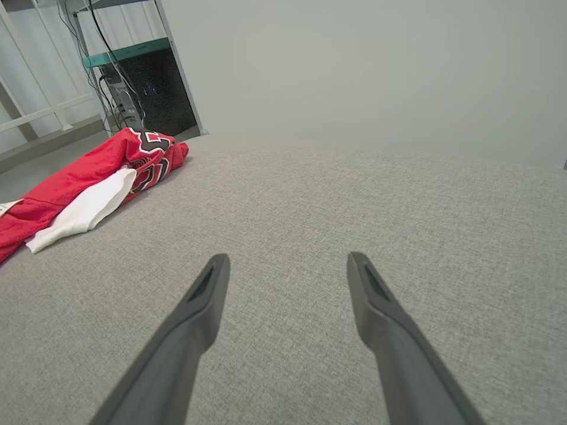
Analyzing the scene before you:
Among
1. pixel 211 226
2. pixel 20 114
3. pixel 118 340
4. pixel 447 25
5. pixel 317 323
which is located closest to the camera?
pixel 317 323

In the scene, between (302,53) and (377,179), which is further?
(302,53)

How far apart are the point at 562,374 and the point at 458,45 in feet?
1.763

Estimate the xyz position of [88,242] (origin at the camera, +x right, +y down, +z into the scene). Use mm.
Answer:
(-194, 30, 286)

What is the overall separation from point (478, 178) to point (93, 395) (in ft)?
1.115

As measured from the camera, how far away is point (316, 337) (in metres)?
0.155

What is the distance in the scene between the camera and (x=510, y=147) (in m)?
0.521

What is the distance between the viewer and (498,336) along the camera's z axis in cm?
13.7

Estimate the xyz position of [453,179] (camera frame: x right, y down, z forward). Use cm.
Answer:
(15.9, -3.1, 27.5)

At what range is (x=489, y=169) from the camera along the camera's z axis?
0.958 feet

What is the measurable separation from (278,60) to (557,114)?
549mm

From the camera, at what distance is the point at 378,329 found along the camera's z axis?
0.076 m

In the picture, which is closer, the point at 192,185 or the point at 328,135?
the point at 192,185

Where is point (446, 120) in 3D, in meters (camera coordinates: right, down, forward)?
(0.308, -0.173, 0.561)

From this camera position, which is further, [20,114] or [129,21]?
[129,21]

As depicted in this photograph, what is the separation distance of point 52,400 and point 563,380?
26.8cm

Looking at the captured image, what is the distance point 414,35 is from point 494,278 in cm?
50.9

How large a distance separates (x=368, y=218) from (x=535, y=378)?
0.461 feet

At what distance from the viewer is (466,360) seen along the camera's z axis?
13.1cm

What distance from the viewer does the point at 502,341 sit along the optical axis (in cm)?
13.5

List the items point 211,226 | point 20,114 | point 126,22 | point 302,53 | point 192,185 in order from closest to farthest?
point 211,226
point 192,185
point 302,53
point 20,114
point 126,22

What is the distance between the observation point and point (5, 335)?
0.215m

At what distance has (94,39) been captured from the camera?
4.835ft
